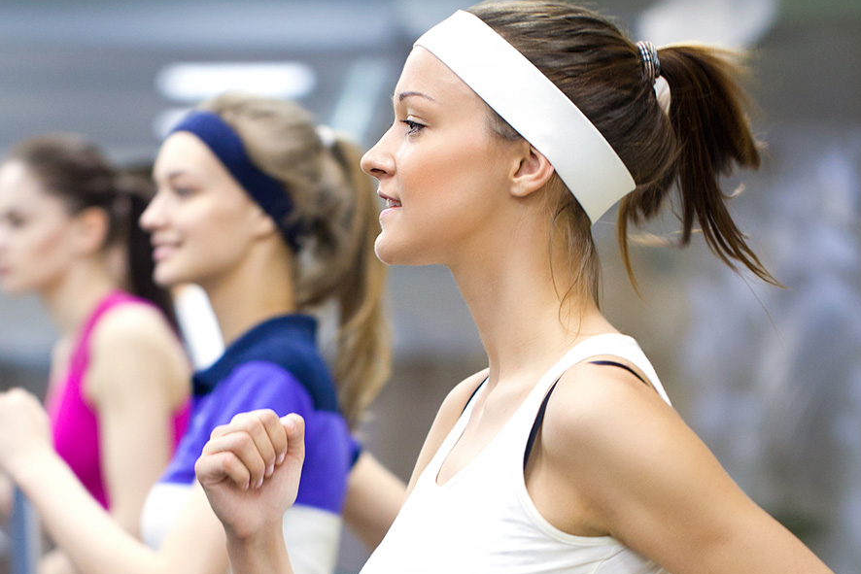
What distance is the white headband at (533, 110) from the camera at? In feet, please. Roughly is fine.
The depth is 6 ft.

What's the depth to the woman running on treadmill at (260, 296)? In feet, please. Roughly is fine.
I'd estimate 9 ft.

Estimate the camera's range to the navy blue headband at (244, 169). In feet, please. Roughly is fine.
I'd say 9 ft.

